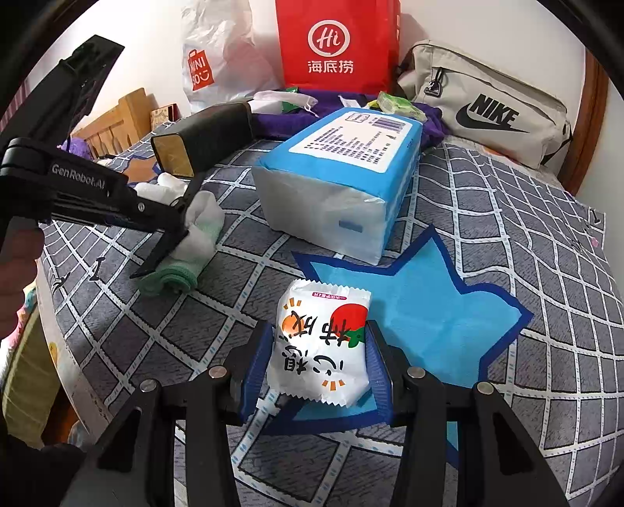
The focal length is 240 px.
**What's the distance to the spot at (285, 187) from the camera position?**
About 14 centimeters.

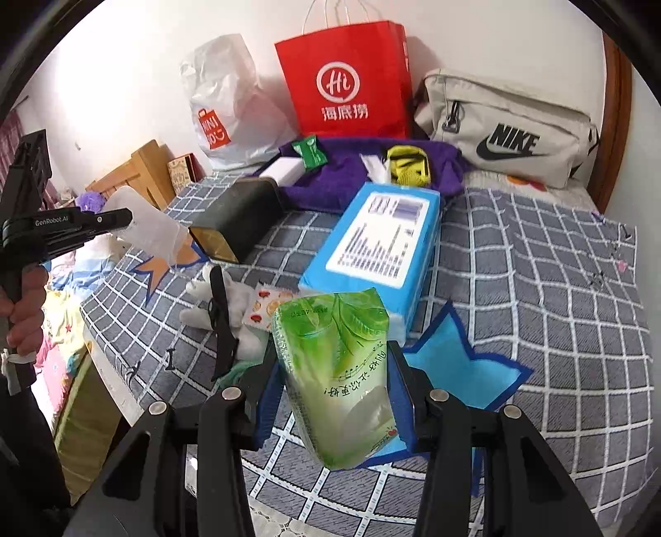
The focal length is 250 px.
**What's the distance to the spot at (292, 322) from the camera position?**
About 11 centimeters.

